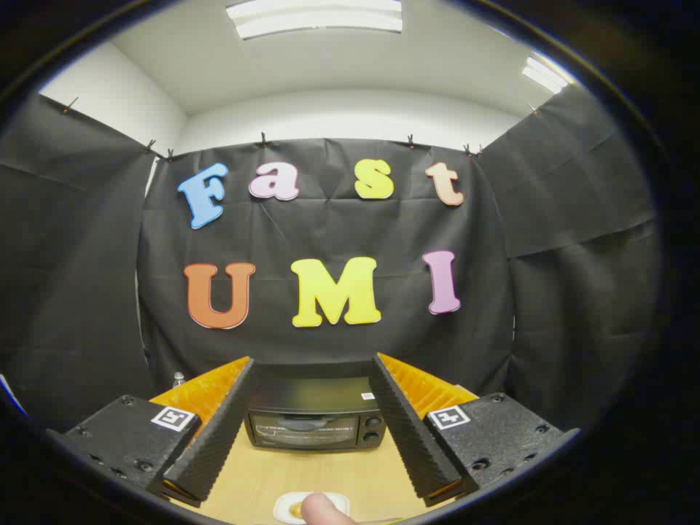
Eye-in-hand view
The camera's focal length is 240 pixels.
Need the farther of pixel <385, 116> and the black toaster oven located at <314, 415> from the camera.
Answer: It's pixel <385, 116>.
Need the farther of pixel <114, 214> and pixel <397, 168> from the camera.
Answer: It's pixel <397, 168>.
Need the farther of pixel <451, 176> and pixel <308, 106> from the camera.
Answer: It's pixel <308, 106>.
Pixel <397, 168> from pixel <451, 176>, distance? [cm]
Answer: roughly 32.3 cm
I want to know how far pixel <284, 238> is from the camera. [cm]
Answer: It's 95.8 cm away.
